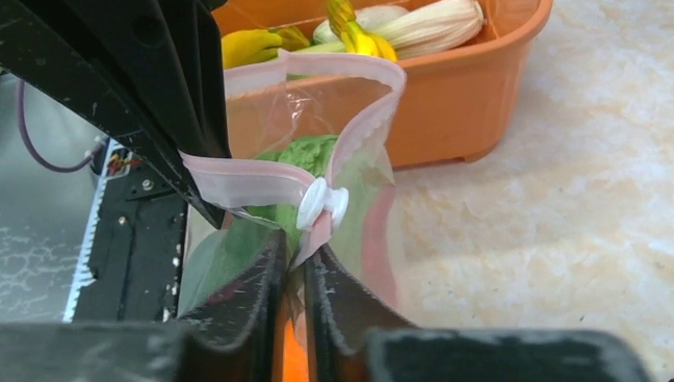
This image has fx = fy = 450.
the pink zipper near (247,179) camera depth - 14 centimetres
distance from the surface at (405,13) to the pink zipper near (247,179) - 50 centimetres
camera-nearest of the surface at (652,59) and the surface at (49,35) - the surface at (49,35)
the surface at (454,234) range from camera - 45 centimetres
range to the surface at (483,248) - 44 centimetres
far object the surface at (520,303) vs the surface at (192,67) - the surface at (520,303)
